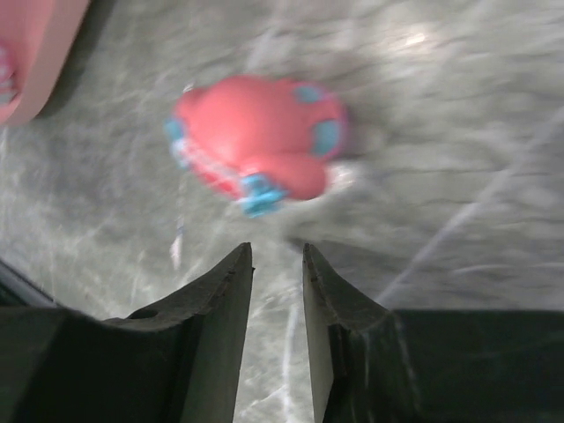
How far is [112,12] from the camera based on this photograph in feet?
0.591

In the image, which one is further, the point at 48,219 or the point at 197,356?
the point at 48,219

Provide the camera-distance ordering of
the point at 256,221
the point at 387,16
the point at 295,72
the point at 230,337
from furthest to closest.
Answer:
1. the point at 256,221
2. the point at 295,72
3. the point at 387,16
4. the point at 230,337

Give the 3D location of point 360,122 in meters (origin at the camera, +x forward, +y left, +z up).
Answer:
(0.133, -0.028, 0.034)

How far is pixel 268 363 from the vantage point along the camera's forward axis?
7.63 inches

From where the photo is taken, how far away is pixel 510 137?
0.111 m

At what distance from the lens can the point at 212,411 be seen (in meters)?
0.080

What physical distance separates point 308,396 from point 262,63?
168 mm

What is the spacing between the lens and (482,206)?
120mm

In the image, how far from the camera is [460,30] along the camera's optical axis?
0.360 ft

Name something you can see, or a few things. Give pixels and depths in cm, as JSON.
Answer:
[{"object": "toy", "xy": [256, 141], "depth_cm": 9.8}]

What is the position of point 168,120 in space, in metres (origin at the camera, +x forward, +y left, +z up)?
(0.181, 0.063, 0.047)

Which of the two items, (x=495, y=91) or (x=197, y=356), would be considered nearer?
(x=197, y=356)

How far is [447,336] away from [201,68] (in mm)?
162

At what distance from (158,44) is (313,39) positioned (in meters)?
0.085

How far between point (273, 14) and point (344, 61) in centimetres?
3.6

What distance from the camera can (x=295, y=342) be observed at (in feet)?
0.589

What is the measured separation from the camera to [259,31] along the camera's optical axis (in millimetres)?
143
